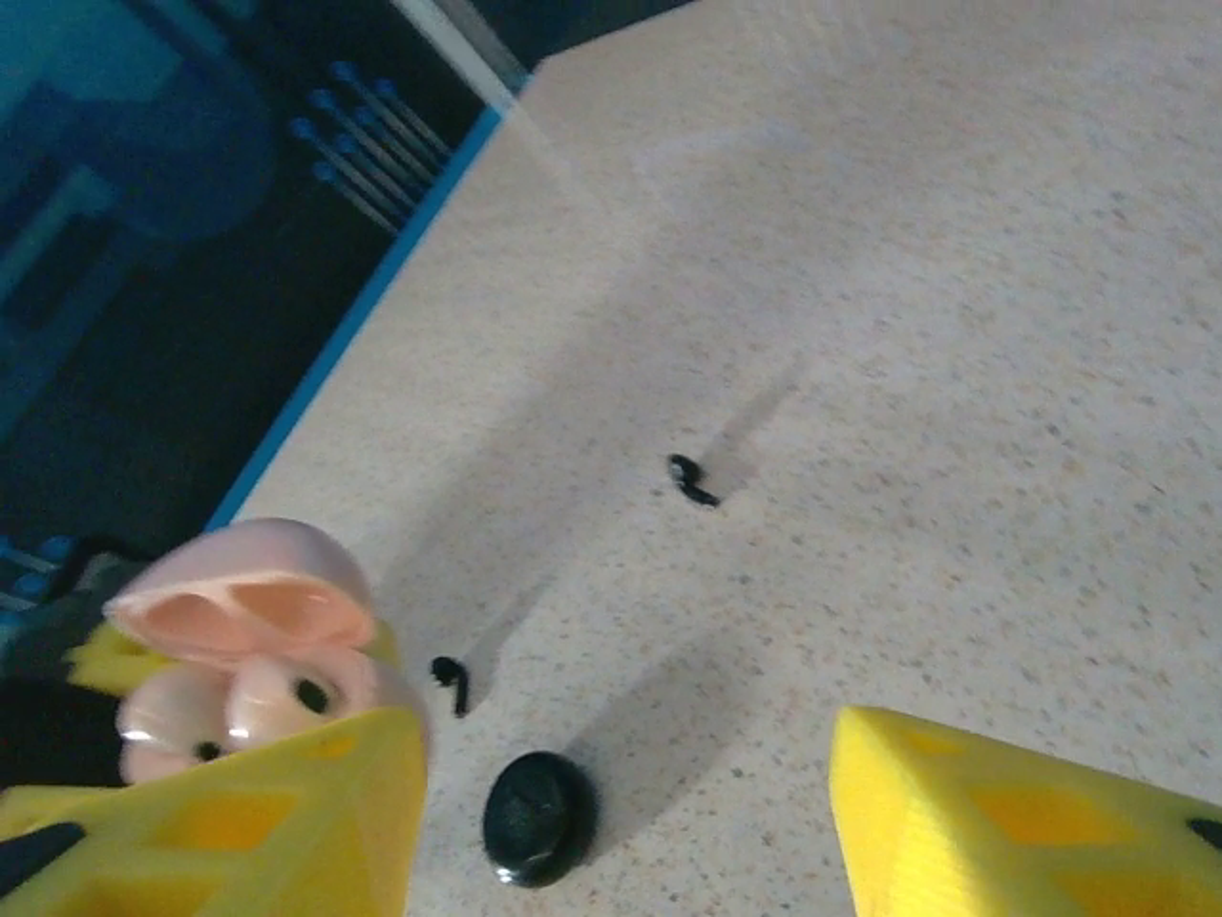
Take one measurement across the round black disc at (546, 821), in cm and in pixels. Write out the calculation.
Real size ≈ 4.6 cm
Opposite edges: (485, 806), (594, 833)
Apparent size = √((594 − 485)² + (833 − 806)²) = 112 px
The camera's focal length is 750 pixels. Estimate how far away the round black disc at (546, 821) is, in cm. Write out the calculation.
Distance = focal length × real size ÷ apparent size = 750 × 4.6 ÷ 112 = 30.8 cm
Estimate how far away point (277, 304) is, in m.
0.741
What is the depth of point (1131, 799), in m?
0.065
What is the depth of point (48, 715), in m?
0.154
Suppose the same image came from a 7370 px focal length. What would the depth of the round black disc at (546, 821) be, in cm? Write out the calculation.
Distance = focal length × real size ÷ apparent size = 7370 × 4.6 ÷ 112 = 302.7 cm
